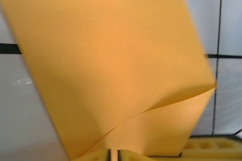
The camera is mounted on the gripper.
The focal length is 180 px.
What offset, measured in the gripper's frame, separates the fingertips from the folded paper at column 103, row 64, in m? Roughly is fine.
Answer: Left by 0.01 m, then up by 0.04 m, then forward by 0.02 m
